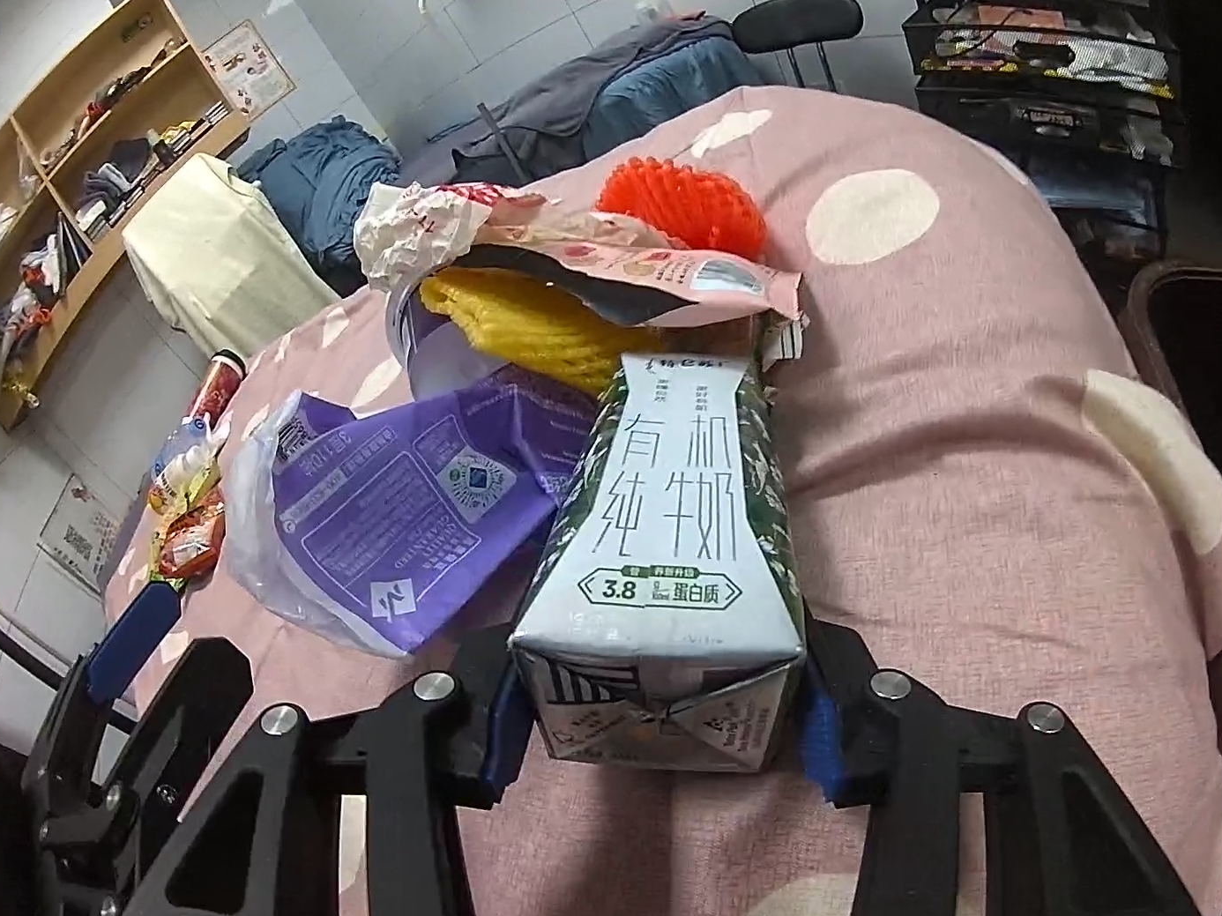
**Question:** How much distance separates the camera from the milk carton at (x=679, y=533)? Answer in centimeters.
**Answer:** Maybe 9.3 centimeters.

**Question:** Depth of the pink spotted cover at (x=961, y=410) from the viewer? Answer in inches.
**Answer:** 5.2 inches or so.

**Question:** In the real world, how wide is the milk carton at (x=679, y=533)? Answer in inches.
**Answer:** That'd be about 1.7 inches.

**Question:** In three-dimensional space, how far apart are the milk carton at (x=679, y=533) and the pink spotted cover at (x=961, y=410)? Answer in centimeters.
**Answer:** The distance is about 9.2 centimeters.

